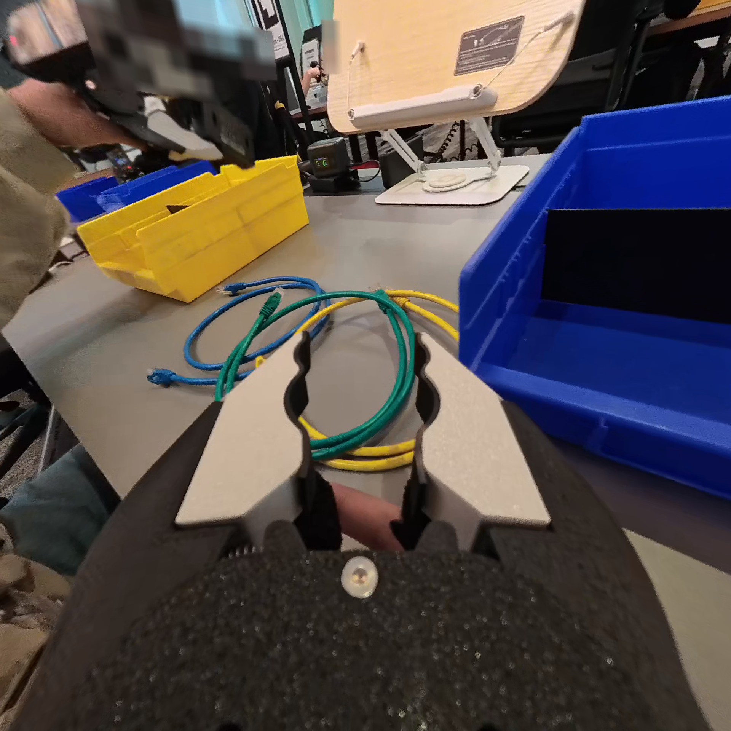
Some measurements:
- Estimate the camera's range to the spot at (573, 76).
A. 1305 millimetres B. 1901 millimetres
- A
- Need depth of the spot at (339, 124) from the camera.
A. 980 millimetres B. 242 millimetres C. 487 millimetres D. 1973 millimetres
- C
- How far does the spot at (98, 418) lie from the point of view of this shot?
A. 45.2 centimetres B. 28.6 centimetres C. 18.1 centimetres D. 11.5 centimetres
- B
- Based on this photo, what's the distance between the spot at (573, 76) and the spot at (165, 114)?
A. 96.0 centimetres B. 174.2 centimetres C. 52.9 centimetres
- B
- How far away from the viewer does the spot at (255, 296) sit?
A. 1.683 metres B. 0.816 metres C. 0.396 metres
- C
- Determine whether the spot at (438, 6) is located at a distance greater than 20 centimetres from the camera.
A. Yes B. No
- A
